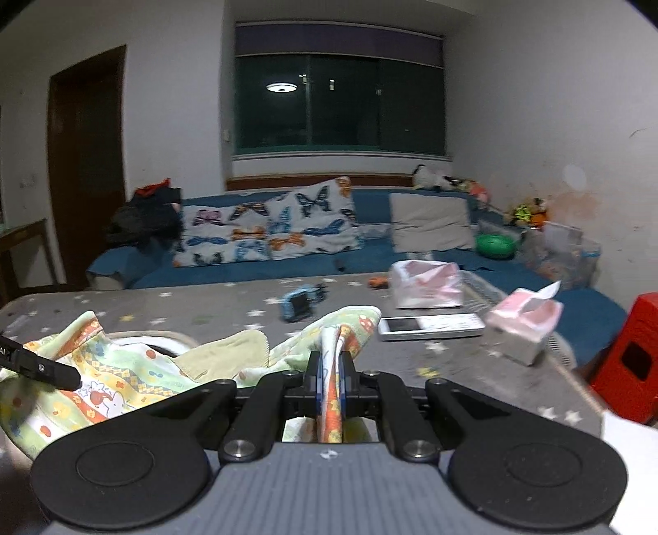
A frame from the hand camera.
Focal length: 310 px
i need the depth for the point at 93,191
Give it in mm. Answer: Around 1775 millimeters.
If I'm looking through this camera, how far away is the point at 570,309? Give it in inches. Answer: Around 41.3 inches.
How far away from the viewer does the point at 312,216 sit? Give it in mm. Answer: Around 1848 millimeters.
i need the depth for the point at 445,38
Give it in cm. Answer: Around 215.8 centimeters.
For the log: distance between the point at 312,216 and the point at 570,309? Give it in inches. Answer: Around 60.0 inches.
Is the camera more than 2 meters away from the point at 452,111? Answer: Yes.
